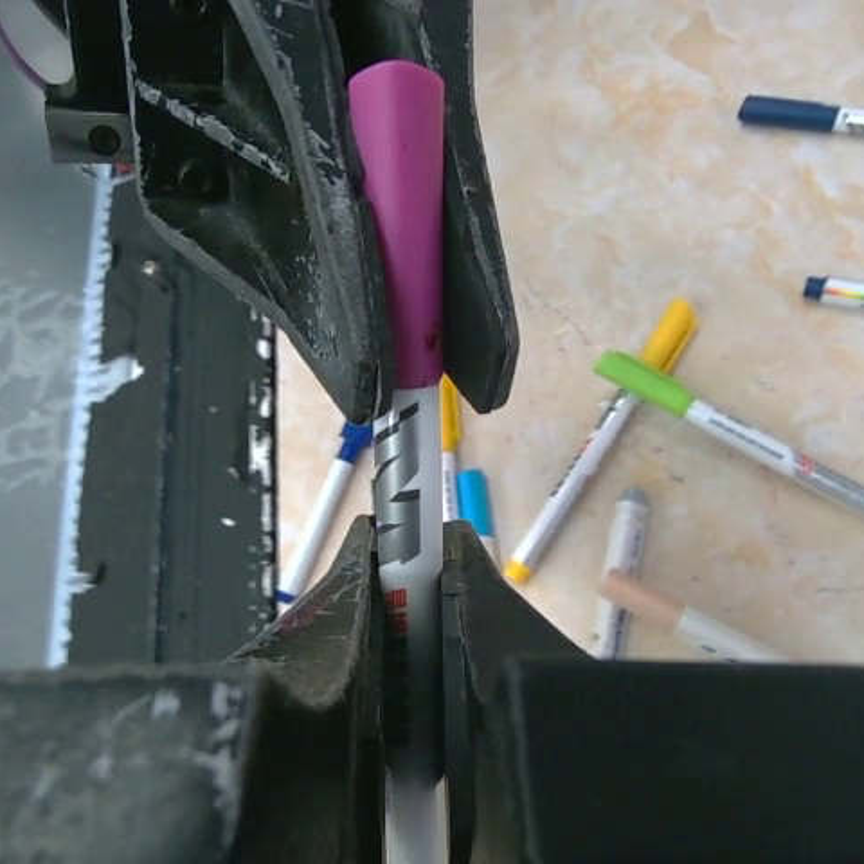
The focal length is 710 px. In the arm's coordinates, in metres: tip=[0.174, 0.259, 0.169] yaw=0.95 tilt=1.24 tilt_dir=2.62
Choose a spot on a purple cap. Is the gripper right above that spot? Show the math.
Purple cap: at (396, 94)
Spot straight below the gripper: (425, 533)
Error right in the picture ≈ 0.020 m (as if seen from straight overhead; perspective puts the point's pixel left of the landing spot)
Error up in the picture ≈ 0.039 m
Picture right, in the arm's axes = (cos(yaw), sin(yaw)) = (cos(0.95), sin(0.95)) = (0.582, 0.813)
Picture up, in the arm's axes = (-sin(yaw), cos(yaw)) = (-0.813, 0.582)
Move = error right × picture right + error up × picture up = 0.020 × (0.582, 0.813) + 0.039 × (-0.813, 0.582) = (-0.020, 0.039) m
Target = tip + move = (0.174, 0.259) + (-0.020, 0.039) = (0.154, 0.298) m
Distance to move = √((-0.020)² + 0.039²) = 0.044 m
Lined up (within 0.02 m)? 0.044 ≥ 0.02, so no
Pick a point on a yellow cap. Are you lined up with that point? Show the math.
Yellow cap: at (672, 333)
Spot straight below the gripper: (425, 533)
Error right in the picture ≈ 0.065 m
Error up in the picture ≈ 0.114 m
Picture right, in the arm's axes = (cos(yaw), sin(yaw)) = (cos(0.95), sin(0.95)) = (0.582, 0.813)
Picture up, in the arm's axes = (-sin(yaw), cos(yaw)) = (-0.813, 0.582)
Move = error right × picture right + error up × picture up = 0.065 × (0.582, 0.813) + 0.114 × (-0.813, 0.582) = (-0.055, 0.119) m
Target = tip + move = (0.174, 0.259) + (-0.055, 0.119) = (0.119, 0.378) m
Distance to move = √((-0.055)² + 0.119²) = 0.131 m
Lined up (within 0.02 m)? 0.131 ≥ 0.02, so no
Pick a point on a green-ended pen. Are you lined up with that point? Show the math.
Green-ended pen: at (616, 368)
Spot straight below the gripper: (425, 533)
Error right in the picture ≈ 0.040 m
Error up in the picture ≈ 0.097 m
Picture right, in the arm's axes = (cos(yaw), sin(yaw)) = (cos(0.95), sin(0.95)) = (0.582, 0.813)
Picture up, in the arm's axes = (-sin(yaw), cos(yaw)) = (-0.813, 0.582)
Move = error right × picture right + error up × picture up = 0.040 × (0.582, 0.813) + 0.097 × (-0.813, 0.582) = (-0.056, 0.089) m
Target = tip + move = (0.174, 0.259) + (-0.056, 0.089) = (0.118, 0.348) m
Distance to move = √((-0.056)² + 0.089²) = 0.105 m
Lined up (within 0.02 m)? 0.105 ≥ 0.02, so no
